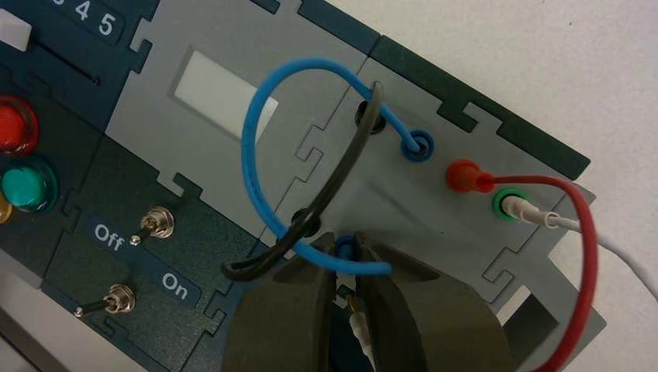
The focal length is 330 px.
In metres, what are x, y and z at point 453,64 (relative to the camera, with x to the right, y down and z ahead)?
(0.084, -0.079, 0.212)

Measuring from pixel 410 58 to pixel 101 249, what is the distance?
0.618 ft

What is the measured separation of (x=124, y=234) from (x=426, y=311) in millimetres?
168

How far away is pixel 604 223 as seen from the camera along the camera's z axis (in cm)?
20.9

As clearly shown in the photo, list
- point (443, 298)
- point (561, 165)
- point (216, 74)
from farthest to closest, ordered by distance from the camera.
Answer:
1. point (216, 74)
2. point (561, 165)
3. point (443, 298)

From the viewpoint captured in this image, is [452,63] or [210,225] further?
[452,63]

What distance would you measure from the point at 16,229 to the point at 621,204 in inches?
14.46

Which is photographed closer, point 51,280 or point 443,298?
point 443,298

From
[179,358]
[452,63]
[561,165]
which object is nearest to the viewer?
[561,165]

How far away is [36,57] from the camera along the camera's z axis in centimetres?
17.0

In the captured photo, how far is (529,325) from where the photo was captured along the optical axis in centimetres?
15.5

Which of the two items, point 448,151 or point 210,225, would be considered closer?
point 448,151

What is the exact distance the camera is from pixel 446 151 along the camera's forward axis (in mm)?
140

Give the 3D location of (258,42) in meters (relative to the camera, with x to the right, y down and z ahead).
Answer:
(-0.030, -0.065, 0.148)

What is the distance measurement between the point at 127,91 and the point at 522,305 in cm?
22.8

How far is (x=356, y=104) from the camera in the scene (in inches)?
5.64

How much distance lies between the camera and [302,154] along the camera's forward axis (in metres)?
0.152

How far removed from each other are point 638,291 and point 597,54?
6.01 inches

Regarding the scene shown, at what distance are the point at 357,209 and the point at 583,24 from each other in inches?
7.17

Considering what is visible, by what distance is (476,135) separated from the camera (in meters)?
0.136

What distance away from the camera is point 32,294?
12.26 inches

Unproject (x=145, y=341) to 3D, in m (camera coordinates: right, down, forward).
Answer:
(-0.102, 0.088, 0.187)

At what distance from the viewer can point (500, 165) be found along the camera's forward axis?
137 millimetres
